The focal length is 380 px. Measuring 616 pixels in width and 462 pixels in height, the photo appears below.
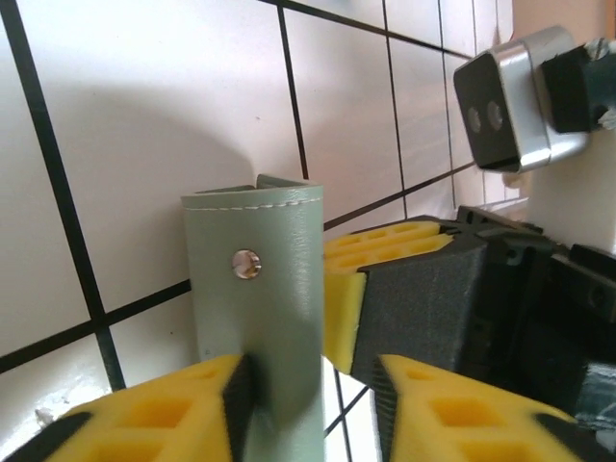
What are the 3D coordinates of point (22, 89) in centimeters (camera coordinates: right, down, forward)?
(-6.8, -3.5, 9.1)

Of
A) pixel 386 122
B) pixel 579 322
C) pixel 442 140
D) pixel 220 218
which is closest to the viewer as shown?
pixel 220 218

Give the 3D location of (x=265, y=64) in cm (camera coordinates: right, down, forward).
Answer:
(-1.7, -6.8, 15.3)

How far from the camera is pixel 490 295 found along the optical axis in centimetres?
11.8

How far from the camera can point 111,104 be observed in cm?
10.7

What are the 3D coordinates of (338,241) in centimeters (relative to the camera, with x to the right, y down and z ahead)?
(1.3, 0.3, 15.9)

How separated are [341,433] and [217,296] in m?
0.15

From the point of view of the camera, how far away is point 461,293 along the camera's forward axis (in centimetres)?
11.4

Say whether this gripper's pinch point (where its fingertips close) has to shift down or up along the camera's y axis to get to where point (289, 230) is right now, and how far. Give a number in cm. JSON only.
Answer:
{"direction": "up", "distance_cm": 3.5}

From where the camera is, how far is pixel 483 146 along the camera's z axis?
13.8 centimetres

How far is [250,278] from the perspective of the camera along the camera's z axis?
0.279 ft

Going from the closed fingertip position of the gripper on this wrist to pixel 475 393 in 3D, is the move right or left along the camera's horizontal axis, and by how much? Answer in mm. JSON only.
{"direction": "right", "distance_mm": 30}

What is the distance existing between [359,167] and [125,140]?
0.13m

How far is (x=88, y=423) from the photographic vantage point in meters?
0.06

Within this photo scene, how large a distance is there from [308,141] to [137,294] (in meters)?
0.10

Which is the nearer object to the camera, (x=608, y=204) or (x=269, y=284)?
(x=269, y=284)

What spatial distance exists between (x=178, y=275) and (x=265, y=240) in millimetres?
54

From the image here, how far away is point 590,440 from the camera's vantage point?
0.186ft

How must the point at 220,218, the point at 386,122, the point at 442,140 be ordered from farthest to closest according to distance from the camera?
the point at 442,140, the point at 386,122, the point at 220,218

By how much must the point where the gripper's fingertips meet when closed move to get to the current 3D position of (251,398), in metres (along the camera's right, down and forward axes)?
(-0.015, 0.008, 0.002)

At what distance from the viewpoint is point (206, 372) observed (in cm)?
8.0

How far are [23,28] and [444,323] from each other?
0.14m

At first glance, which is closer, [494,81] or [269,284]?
[269,284]

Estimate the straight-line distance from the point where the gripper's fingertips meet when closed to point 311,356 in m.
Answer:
0.006

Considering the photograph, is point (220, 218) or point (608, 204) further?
point (608, 204)

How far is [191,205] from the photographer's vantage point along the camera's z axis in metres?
0.09

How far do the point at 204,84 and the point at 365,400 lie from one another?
0.18 meters
